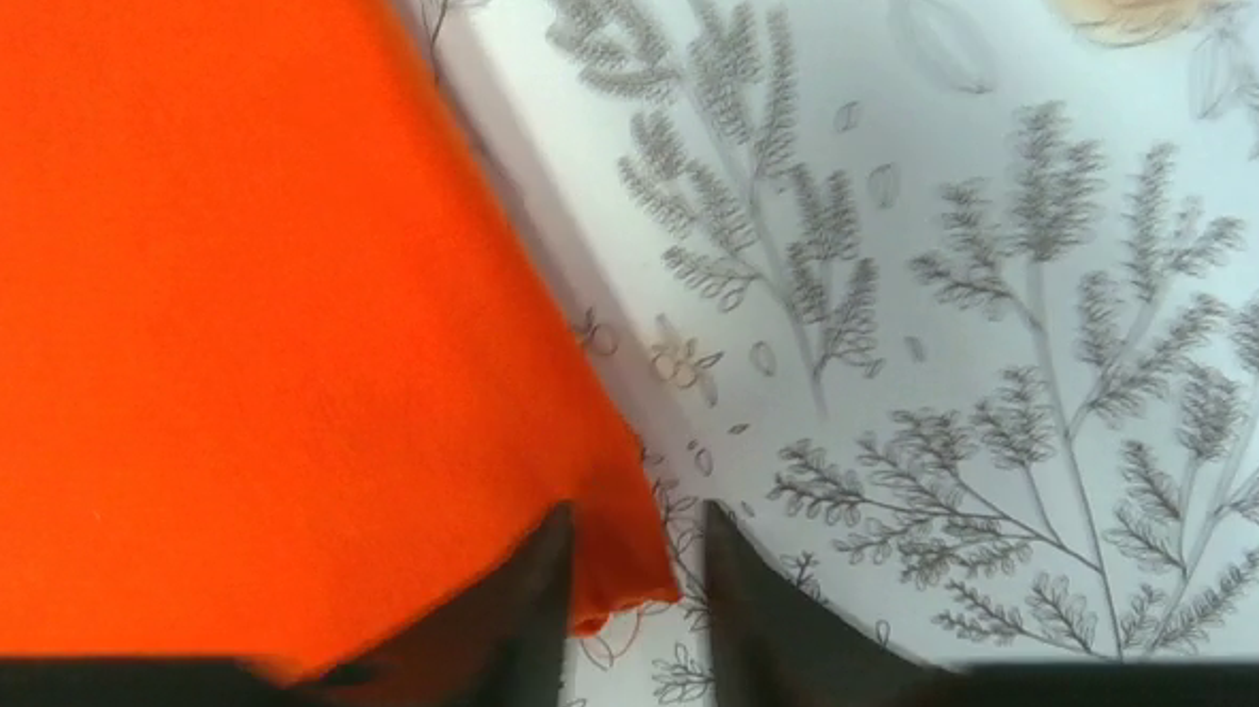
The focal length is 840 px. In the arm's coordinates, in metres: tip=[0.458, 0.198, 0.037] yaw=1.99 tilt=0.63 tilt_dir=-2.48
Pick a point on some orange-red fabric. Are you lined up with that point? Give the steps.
Orange-red fabric: at (282, 390)
Spot straight below the gripper: (651, 486)
Gap right in the picture ≈ -0.075 m
Gap up in the picture ≈ 0.018 m
Picture right, in the arm's axes = (cos(yaw), sin(yaw)) = (cos(1.99), sin(1.99)) = (-0.407, 0.913)
Picture up, in the arm's axes = (-sin(yaw), cos(yaw)) = (-0.913, -0.407)
Move = gap right × picture right + gap up × picture up = -0.075 × (-0.407, 0.913) + 0.018 × (-0.913, -0.407) = (0.014, -0.076) m
New position = tip + move = (0.458, 0.198) + (0.014, -0.076) = (0.472, 0.122) m
Distance to move = √(0.014² + (-0.076)²) = 0.077 m
Lined up (within 0.02 m)? 0.077 ≥ 0.02, so no
